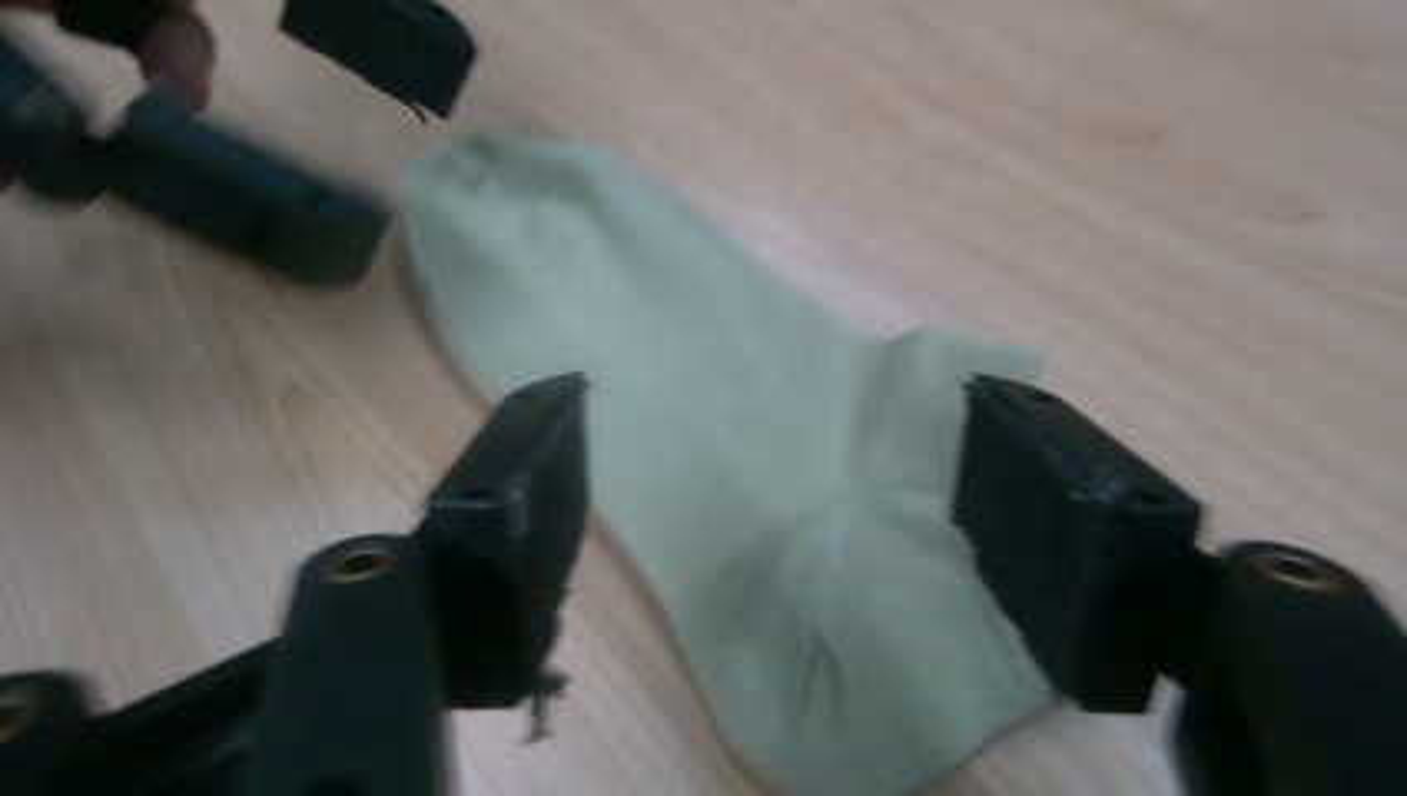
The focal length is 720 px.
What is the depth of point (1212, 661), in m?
0.065
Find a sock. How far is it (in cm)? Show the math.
Location: (731, 465)
Opposite edges: (599, 151), (1007, 724)
Span in the image = sqrt((1007 - 599)^2 + (724 - 151)^2) = 703 px
True span ≈ 17.2 cm
Depth = focal length * true span / span in the image = 720 * 17.2 / 703 = 17.6 cm
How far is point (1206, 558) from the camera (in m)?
0.071
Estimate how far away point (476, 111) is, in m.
0.241
